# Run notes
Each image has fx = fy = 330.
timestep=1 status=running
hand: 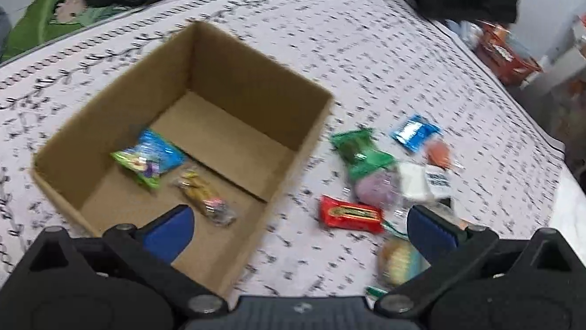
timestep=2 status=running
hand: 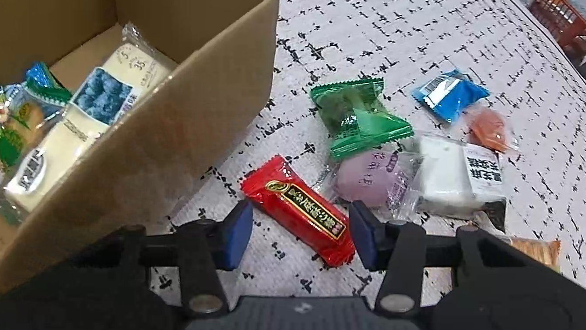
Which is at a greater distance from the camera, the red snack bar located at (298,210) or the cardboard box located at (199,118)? The red snack bar.
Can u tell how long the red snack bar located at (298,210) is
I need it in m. 0.070 meters.
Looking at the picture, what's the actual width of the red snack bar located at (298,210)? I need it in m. 0.025 meters.
